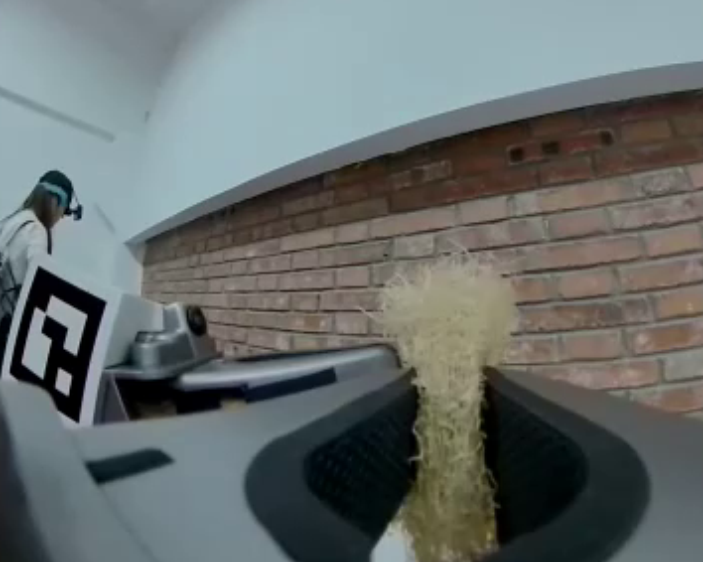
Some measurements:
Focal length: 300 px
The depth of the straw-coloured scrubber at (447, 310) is 100 mm.
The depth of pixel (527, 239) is 516 mm.
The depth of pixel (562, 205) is 467 mm.
